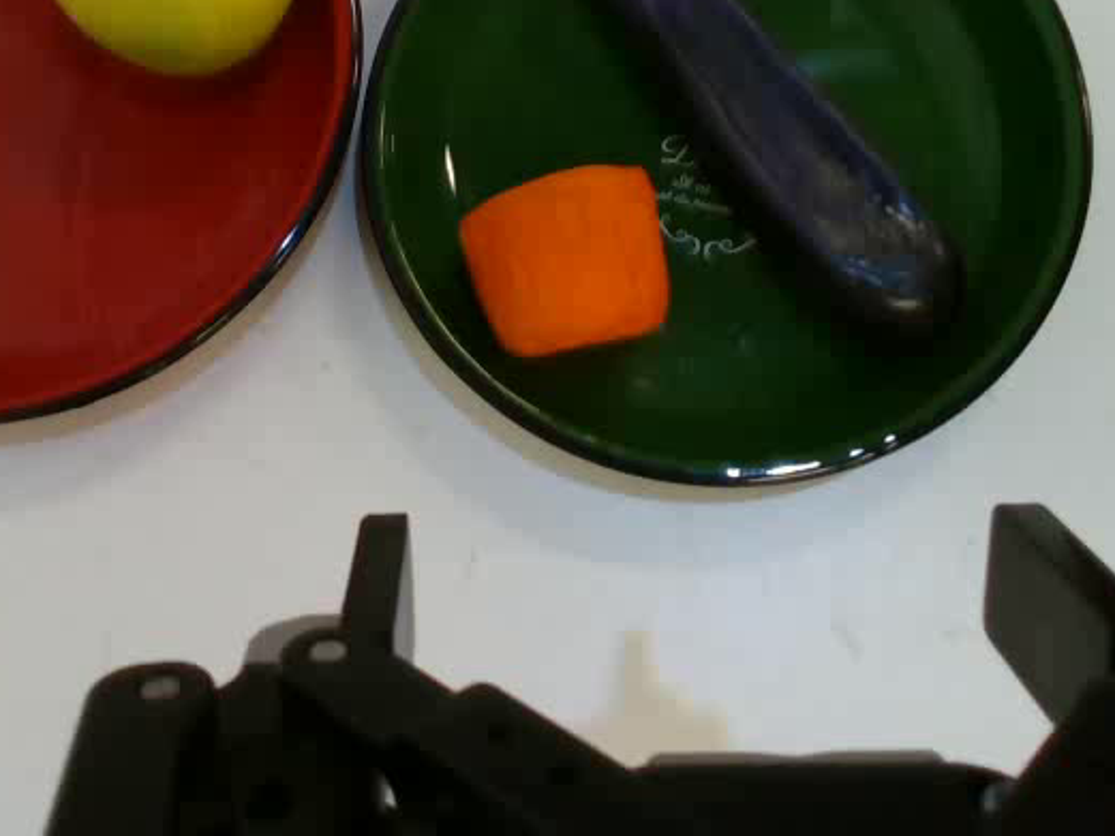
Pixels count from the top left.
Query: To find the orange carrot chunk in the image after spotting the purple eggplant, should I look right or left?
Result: Left
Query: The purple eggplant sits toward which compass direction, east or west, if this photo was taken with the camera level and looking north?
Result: East
